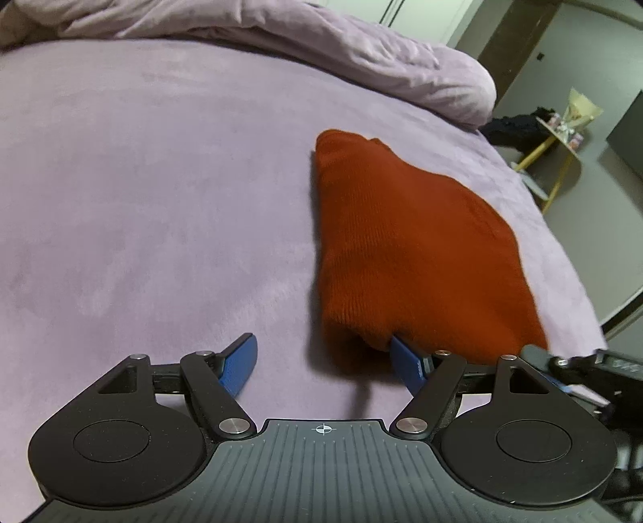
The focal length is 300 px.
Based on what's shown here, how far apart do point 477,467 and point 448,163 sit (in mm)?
511

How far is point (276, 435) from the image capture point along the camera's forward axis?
60mm

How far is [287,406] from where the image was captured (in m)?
0.15

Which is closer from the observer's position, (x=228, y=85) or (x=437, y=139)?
(x=228, y=85)

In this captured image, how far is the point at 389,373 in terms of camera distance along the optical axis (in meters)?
0.18

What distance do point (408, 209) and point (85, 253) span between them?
22.4cm

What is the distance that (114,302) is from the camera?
0.14m

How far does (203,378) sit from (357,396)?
107mm

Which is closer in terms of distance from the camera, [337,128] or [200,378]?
[200,378]

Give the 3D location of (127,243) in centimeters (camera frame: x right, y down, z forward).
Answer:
(-13.2, -1.6, 17.0)

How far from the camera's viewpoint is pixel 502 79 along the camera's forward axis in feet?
7.36

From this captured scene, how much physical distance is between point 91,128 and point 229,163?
174mm

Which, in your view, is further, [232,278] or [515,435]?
[232,278]

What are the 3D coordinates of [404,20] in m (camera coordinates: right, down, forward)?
(0.503, -1.566, 1.384)

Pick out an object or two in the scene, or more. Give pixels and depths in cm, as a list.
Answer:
- rumpled purple duvet [362, 48]: 56.9 cm
- purple bed cover [141, 201]: 19.6 cm
- rust-red knitted garment [402, 250]: 17.6 cm

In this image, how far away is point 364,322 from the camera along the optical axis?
14.4cm

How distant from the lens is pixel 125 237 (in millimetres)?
172

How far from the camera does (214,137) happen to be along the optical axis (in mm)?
280
